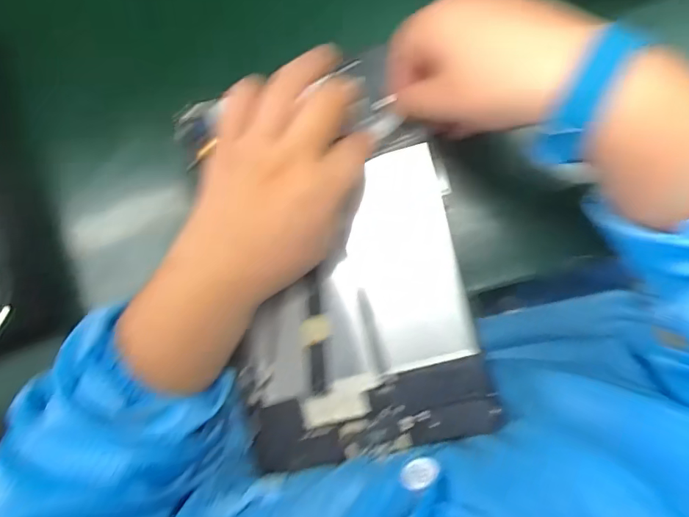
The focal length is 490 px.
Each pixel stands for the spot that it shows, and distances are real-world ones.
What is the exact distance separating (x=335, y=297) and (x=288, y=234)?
0.06 m

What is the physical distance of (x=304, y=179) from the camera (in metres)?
0.25

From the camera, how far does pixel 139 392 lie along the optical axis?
258mm

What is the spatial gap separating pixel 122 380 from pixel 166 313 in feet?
0.13

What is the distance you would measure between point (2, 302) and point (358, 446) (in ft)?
0.83

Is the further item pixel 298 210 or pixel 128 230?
pixel 128 230

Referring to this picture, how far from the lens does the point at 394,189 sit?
35.3cm

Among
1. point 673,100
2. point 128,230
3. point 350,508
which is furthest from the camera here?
point 128,230

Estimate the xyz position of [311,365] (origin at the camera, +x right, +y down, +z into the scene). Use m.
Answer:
(-0.020, 0.065, 0.295)

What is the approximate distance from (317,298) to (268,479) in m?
0.10

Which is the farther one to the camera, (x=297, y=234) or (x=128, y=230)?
(x=128, y=230)

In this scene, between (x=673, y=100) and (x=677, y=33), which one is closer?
(x=673, y=100)

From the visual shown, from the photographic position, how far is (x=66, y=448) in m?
0.25

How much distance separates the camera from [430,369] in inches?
11.10

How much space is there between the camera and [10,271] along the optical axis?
326mm

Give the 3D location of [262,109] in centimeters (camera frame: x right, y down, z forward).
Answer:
(-4.1, -7.4, 24.1)

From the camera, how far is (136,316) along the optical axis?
0.863 feet

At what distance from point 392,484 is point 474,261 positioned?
13.5 cm

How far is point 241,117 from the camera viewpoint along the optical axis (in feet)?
0.80

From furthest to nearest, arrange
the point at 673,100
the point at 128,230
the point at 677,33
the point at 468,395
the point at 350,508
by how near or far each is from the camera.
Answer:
the point at 128,230, the point at 677,33, the point at 468,395, the point at 350,508, the point at 673,100

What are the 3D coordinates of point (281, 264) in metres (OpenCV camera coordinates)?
(-0.034, 0.003, 0.263)

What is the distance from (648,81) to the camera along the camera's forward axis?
8.09 inches

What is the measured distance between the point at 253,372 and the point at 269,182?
0.12 m
